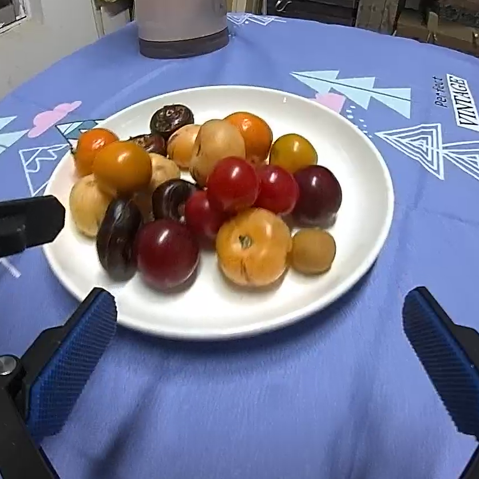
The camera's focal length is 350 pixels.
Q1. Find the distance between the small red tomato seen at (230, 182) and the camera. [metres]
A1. 0.192m

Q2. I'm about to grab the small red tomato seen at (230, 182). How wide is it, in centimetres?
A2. 2.9cm

